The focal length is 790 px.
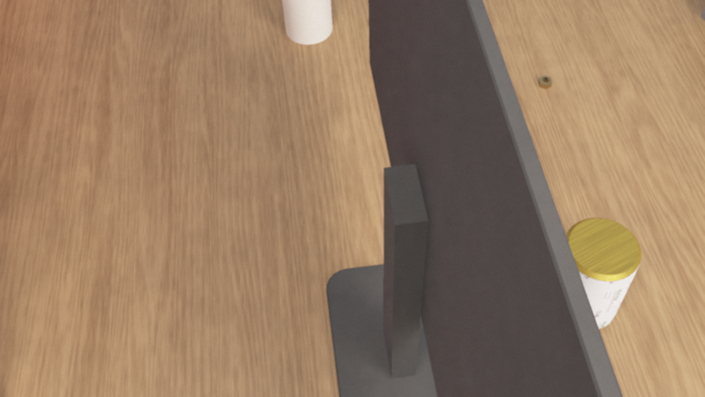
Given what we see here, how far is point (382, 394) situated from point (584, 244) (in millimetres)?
248

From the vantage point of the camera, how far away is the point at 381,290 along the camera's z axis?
0.856 meters

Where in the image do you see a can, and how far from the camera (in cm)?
(604,263), 75.2 cm

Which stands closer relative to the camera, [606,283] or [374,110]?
[606,283]

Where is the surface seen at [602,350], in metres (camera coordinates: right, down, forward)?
(0.085, 0.051, 0.266)

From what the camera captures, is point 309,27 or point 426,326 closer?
point 426,326

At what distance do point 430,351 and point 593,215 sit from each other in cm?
35.0

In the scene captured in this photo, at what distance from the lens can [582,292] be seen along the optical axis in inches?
11.00

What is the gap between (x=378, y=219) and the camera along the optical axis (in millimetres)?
926

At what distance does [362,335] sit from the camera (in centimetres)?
82.4

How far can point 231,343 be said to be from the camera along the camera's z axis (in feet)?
2.736

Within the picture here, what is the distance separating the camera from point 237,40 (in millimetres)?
1122

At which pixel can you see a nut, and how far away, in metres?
(544,79), 1.051 metres

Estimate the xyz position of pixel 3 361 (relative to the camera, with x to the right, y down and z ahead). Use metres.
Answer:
(-0.369, 0.172, 0.830)

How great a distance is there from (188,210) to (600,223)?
472mm

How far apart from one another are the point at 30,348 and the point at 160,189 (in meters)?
0.238

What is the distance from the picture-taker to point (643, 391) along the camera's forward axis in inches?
31.05

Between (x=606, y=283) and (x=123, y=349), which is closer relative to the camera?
(x=606, y=283)

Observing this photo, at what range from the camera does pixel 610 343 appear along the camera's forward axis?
82.1cm
